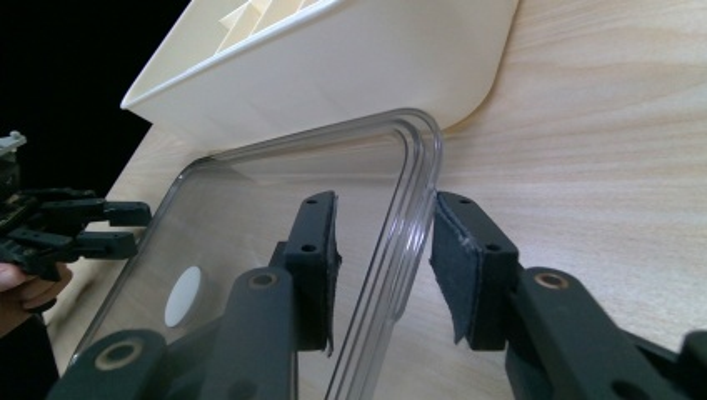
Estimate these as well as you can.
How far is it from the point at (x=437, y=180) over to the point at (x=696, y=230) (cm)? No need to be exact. 8
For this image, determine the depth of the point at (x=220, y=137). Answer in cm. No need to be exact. 27
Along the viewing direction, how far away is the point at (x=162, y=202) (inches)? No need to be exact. 13
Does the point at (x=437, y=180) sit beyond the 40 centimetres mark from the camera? No
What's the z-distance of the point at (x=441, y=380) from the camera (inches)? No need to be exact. 4
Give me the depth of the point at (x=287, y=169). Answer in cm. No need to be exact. 23
